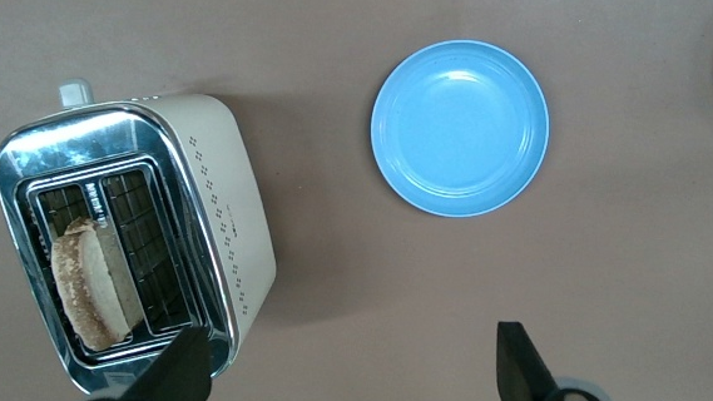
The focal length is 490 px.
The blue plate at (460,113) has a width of 7.8 inches.
